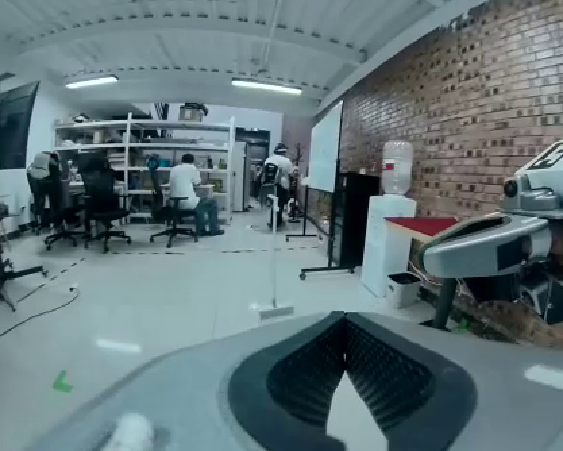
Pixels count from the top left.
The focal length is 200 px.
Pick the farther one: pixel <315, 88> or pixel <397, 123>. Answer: pixel <315, 88>
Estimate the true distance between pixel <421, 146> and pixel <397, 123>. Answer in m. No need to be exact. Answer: 0.5
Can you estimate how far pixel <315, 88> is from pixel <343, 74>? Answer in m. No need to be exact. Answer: 1.0
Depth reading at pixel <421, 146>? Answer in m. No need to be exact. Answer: 1.4
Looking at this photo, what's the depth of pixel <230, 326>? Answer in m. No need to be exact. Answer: 1.3
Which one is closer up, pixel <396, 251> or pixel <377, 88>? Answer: pixel <396, 251>
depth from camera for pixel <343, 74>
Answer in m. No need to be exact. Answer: 2.9
